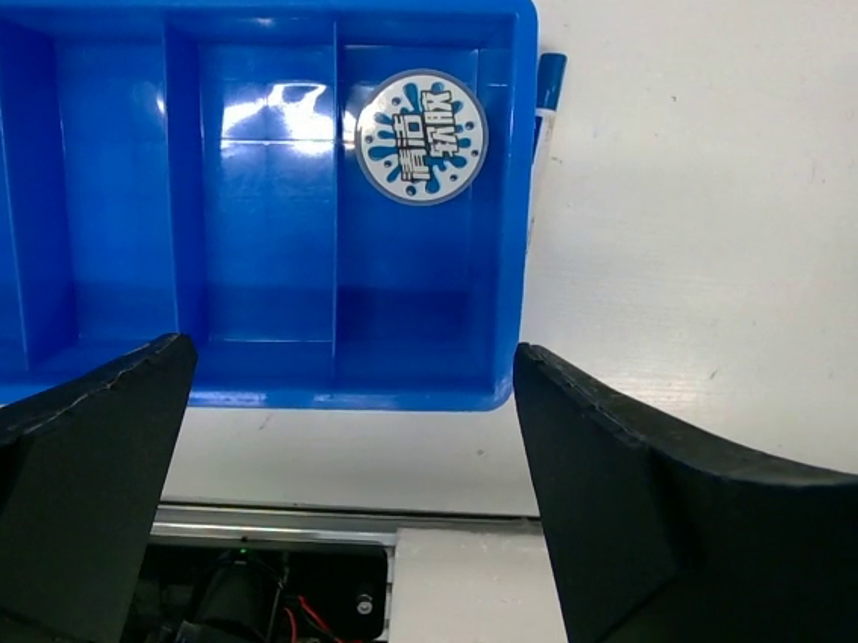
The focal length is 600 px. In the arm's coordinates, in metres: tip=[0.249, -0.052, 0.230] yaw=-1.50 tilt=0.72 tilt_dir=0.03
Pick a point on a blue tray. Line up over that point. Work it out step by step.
Blue tray: pixel (123, 162)
Going straight down, the gripper lands at: (352, 254)
Gap right in the picture: about -0.136 m
Gap up in the picture: about 0.054 m
Picture right, in the arm's axes = (cos(yaw), sin(yaw)) = (cos(-1.50), sin(-1.50)) = (0.071, -0.997)
Picture up, in the arm's axes = (-sin(yaw), cos(yaw)) = (0.997, 0.071)
Move = gap right * picture right + gap up * picture up = -0.136 * (0.071, -0.997) + 0.054 * (0.997, 0.071) = (0.044, 0.139) m
Goal = tip + move = (0.249, -0.052) + (0.044, 0.139) = (0.293, 0.087) m
Distance to move = sqrt(0.044^2 + 0.139^2) = 0.146 m
Already lined up (within 0.02 m)? 0.146 >= 0.02, so no
